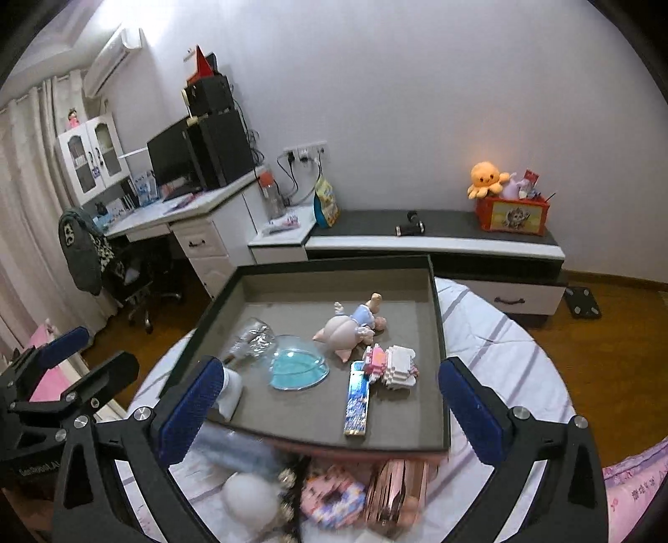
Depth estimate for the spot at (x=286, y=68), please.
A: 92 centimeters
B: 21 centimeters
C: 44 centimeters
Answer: A: 92 centimeters
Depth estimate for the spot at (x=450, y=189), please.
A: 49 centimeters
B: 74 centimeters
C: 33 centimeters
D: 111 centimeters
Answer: D: 111 centimeters
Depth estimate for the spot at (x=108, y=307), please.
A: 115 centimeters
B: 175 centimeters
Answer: B: 175 centimeters
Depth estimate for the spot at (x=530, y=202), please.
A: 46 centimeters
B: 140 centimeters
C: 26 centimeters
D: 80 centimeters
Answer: D: 80 centimeters
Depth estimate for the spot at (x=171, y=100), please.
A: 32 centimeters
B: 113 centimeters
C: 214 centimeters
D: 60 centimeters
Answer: B: 113 centimeters
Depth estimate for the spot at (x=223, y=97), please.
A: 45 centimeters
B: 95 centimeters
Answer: B: 95 centimeters
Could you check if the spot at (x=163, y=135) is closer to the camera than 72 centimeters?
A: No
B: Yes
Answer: A: No
